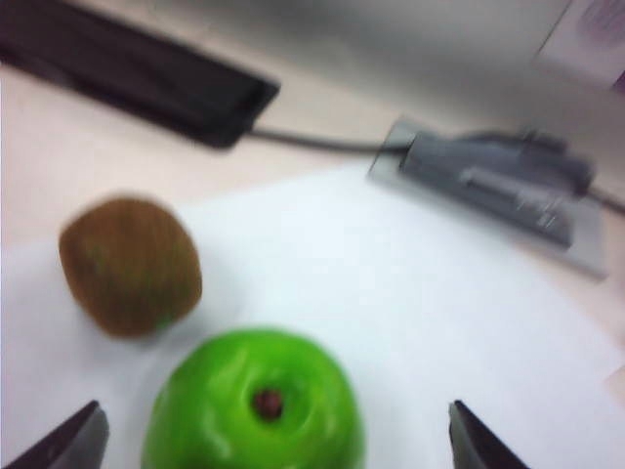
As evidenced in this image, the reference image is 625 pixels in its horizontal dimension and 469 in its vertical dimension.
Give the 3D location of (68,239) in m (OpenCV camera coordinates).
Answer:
(-0.110, 0.003, 0.197)

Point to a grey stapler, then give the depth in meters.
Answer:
(507,185), 0.322 meters

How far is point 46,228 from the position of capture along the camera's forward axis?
0.24m

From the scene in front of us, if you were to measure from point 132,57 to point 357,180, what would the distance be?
207 millimetres

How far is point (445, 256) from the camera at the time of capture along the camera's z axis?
29.7 cm

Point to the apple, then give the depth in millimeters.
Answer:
[255,405], 135 millimeters

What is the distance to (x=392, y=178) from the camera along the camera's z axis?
0.34 meters

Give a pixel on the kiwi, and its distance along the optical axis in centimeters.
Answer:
(129,263), 18.7 centimeters

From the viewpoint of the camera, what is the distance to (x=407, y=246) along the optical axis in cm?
29.5

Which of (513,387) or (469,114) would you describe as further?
(469,114)

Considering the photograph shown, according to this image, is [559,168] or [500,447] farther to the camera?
[559,168]

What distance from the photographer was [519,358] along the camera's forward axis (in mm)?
256

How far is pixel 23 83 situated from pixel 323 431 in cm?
32.5

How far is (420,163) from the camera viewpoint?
1.090 ft

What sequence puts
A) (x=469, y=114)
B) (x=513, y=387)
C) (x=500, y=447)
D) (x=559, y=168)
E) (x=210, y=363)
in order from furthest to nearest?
(x=469, y=114) → (x=559, y=168) → (x=513, y=387) → (x=210, y=363) → (x=500, y=447)

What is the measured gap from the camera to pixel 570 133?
1.232 feet

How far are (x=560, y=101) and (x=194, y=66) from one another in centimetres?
29.9

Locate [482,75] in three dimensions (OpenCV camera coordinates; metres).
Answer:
(0.136, -0.130, 0.368)

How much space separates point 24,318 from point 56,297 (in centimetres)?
1.6

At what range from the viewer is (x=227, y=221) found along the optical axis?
0.28 m
